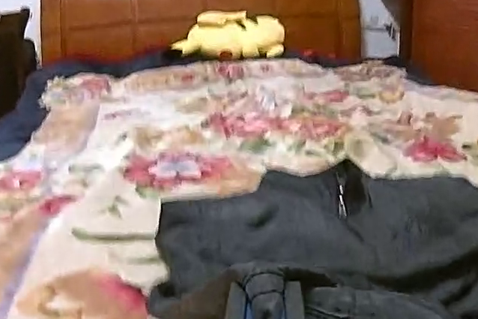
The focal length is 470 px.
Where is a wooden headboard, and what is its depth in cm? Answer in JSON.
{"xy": [109, 8], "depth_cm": 182.6}
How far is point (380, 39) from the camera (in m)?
2.252
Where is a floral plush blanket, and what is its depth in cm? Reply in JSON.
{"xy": [29, 313], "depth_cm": 44.9}
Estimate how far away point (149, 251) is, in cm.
57.8
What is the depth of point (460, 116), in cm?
111.2
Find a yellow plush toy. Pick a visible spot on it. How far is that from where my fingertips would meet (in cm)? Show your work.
Where the fingertips would meet: at (268, 307), depth ≈ 13.1 cm
Yellow plush toy: at (221, 35), depth ≈ 180.4 cm
Forward = object depth − fingertip depth = 180.4 − 13.1 = 167.3 cm
Right of the fingertips ≈ -19.2 cm
Down from the fingertips ≈ -63.5 cm
Straight-line distance = √(forward² + right² + down²) = √(167.3² + (-19.2)² + (-63.5)²) = 180.0 cm
